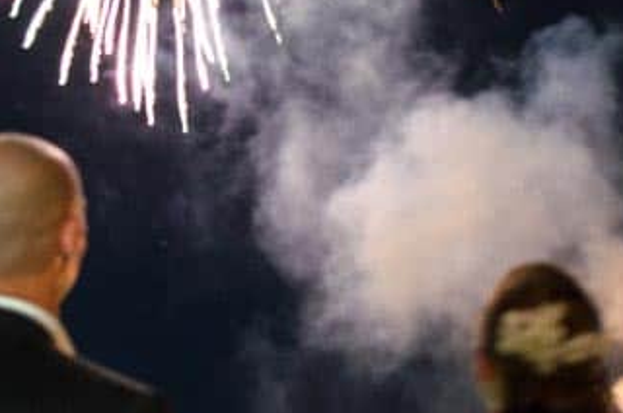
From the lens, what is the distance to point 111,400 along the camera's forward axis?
3095 mm

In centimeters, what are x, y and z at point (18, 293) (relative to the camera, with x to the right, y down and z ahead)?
(-58, 17, 329)

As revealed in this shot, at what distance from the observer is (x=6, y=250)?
3.30 meters

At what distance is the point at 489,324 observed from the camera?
3.85 meters

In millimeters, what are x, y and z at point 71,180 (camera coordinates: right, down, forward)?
(-493, -54, 3401)

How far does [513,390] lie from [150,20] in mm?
7145

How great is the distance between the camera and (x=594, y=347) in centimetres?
378

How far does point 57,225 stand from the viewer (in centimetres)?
335

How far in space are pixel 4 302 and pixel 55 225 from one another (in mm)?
189

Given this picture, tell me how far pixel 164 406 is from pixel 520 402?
1.02m

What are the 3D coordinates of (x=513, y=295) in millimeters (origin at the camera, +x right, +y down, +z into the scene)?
(462, 203, 3808)

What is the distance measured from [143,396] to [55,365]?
0.65 ft

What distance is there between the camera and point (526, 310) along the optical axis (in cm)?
377

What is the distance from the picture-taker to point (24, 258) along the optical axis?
331cm

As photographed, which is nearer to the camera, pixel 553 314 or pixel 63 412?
pixel 63 412

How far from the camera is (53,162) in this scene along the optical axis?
3366 mm

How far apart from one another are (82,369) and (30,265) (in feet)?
0.89

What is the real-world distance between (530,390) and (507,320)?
17cm

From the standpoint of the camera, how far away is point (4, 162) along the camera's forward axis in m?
3.33

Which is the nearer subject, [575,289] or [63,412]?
[63,412]
